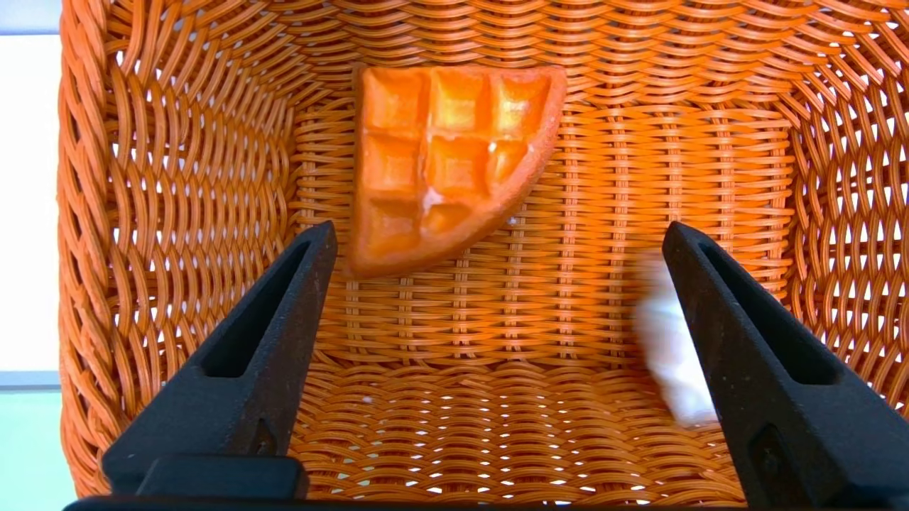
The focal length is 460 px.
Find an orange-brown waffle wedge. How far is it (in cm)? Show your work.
Location: (444, 162)
Endpoints: (452, 254), (462, 67)
Size in the image = √((462 - 452)² + (254 - 67)²) = 187 px
Real size ≈ 7.2 cm
Depth = focal length × real size / size in the image = 460 × 7.2 / 187 = 17.7 cm
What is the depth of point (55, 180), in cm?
22.5
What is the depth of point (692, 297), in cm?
10.7
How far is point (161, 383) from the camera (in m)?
0.15
